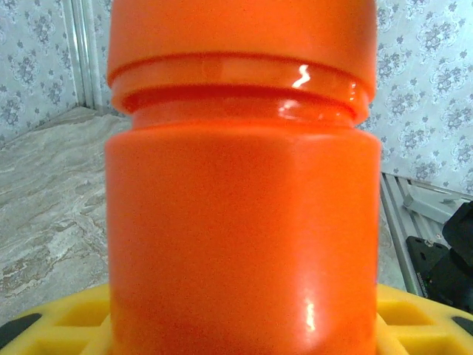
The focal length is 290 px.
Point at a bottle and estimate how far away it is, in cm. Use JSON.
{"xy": [240, 222], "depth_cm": 4.6}
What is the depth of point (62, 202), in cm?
43.0
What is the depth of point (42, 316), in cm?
6.1
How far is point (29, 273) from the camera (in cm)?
33.4
